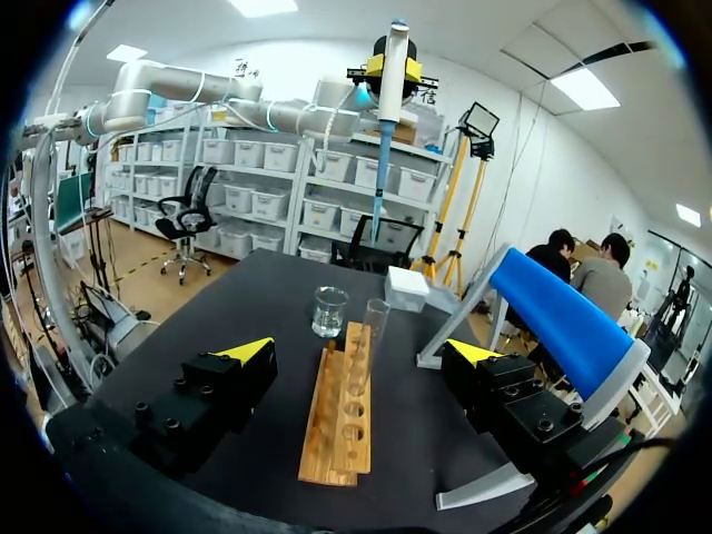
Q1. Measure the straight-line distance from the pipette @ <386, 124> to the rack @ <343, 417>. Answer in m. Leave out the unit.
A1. 0.31

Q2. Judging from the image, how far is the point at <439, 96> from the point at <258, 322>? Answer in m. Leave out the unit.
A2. 2.53

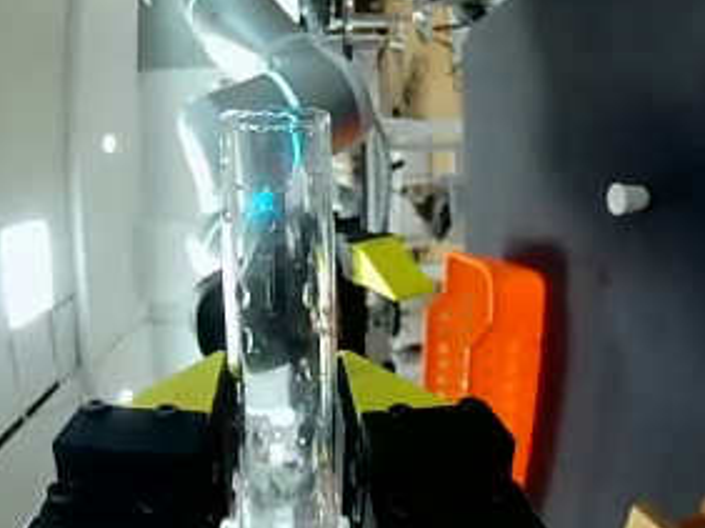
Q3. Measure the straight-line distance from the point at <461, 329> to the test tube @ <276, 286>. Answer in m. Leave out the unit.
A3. 0.57

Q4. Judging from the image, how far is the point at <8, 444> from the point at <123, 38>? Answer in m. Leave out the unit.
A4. 3.75

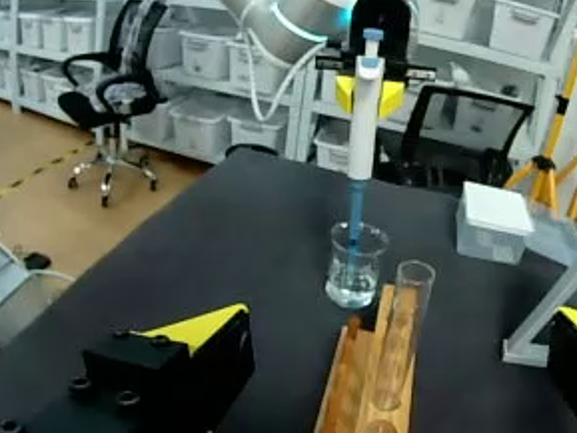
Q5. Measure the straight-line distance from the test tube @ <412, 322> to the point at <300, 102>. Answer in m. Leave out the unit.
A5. 1.85

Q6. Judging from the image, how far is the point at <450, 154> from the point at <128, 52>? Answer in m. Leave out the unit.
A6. 1.64

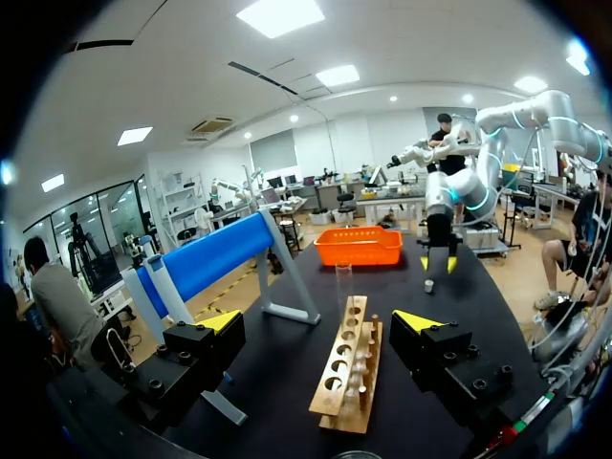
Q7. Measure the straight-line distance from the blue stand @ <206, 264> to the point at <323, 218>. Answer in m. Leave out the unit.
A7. 3.79

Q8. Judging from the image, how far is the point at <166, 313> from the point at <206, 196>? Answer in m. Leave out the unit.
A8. 5.24

